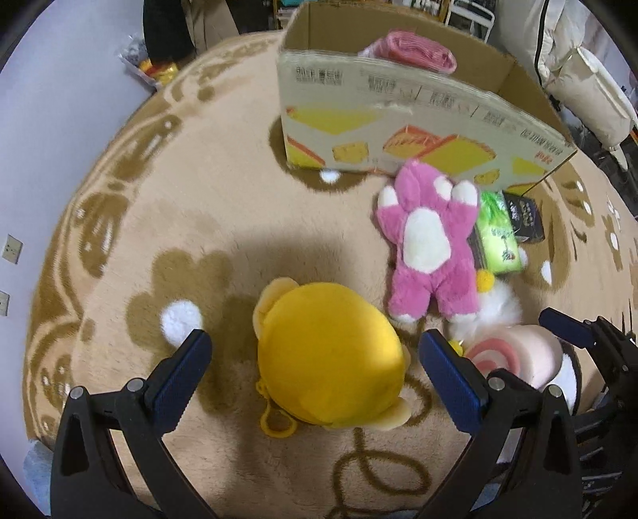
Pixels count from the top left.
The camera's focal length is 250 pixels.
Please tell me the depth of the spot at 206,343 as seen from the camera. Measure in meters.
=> 0.101 meters
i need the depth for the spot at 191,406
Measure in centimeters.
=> 13.4 centimeters
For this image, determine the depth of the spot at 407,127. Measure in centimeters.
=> 13.9 centimeters
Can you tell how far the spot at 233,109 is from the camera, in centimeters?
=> 22.3 centimeters
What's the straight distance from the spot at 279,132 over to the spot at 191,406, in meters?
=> 0.243 meters
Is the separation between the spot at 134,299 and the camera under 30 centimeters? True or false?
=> true
